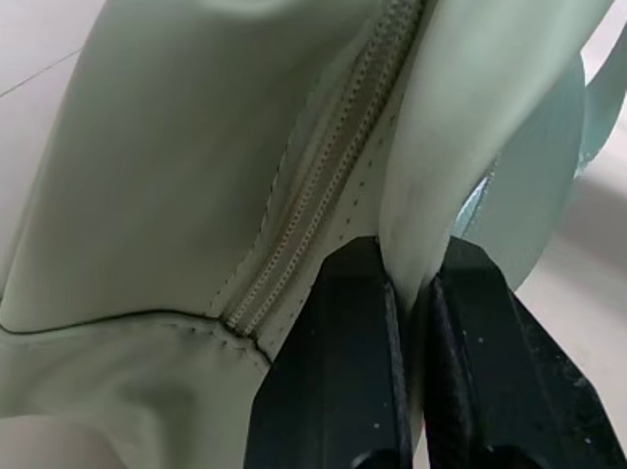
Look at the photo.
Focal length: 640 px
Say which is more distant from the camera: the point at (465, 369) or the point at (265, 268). point at (265, 268)
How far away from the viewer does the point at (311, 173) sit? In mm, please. 99
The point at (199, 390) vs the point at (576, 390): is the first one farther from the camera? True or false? True
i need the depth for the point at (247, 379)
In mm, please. 115
